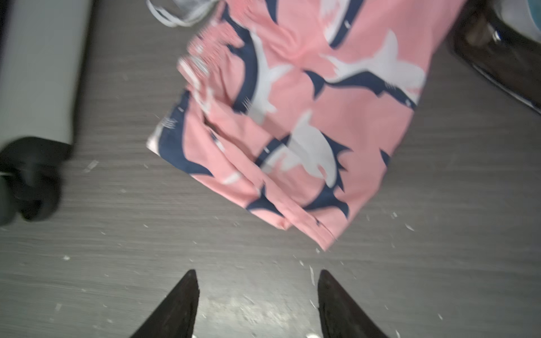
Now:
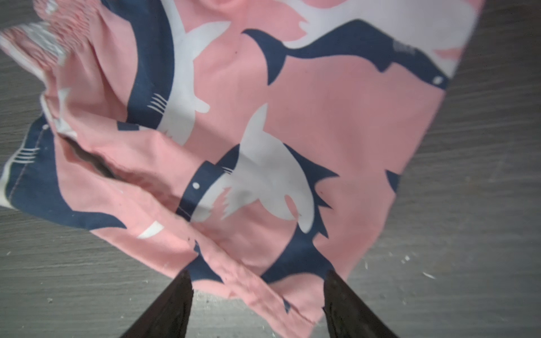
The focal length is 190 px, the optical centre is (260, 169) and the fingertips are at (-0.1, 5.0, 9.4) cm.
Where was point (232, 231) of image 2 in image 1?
[285, 181]
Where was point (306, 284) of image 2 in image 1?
[330, 211]
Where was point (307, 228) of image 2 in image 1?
[331, 184]
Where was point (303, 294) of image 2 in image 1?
[328, 217]
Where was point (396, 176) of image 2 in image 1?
[387, 156]
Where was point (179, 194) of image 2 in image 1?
[256, 154]
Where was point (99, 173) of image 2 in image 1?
[215, 135]
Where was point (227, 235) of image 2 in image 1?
[282, 181]
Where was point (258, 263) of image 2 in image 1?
[300, 201]
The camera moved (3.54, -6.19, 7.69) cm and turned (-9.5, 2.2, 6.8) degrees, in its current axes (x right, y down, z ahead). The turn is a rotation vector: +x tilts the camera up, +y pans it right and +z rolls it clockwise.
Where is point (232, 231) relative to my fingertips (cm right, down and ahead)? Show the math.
Same point in image 1: (285, 181)
Lens distortion: small
Without the rotation = (285, 181) rotated by (9.5, -2.2, -6.8) degrees = (277, 147)
Shift in y = 147 − 231 = -84 px
Pixels from centre = 147 − 169 = -22 px
Depth = (focal length × move down − pixels from centre × move ahead) ÷ shift = (190 × (-6.19) − (-22) × 7.69) ÷ (-84) = (-1176.1 − (-169.18)) ÷ (-84) = -1006.92 ÷ (-84) = 12.0 cm
Right of the camera ≈ -1.7 cm
Down from the camera ≈ 3.7 cm
From the fingertips = (right, down, depth) − fingertips = (-1.7, 3.7, 12.0) − (-0.1, 5.0, 9.4) = (-1.6, -1.3, 2.6) cm
Would closing now pinch that exact spot? no
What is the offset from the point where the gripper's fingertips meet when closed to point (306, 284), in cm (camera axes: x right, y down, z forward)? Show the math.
Same point in image 1: (330, 211)
Lens distortion: small
Without the rotation = (330, 211) rotated by (9.5, -2.2, -6.8) degrees = (323, 171)
Shift in y = 171 − 284 = -113 px
Pixels from centre = 171 − 169 = 2 px
Depth = (focal length × move down − pixels from centre × move ahead) ÷ shift = (190 × (-6.19) − 2 × 7.69) ÷ (-113) = (-1176.1 − 15.38) ÷ (-113) = -1191.48 ÷ (-113) = 10.5 cm
Right of the camera ≈ 2.6 cm
Down from the camera ≈ 5.9 cm
From the fingertips = (right, down, depth) − fingertips = (2.6, 5.9, 10.5) − (-0.1, 5.0, 9.4) = (2.7, 0.9, 1.1) cm
Would closing now pinch that exact spot? maybe
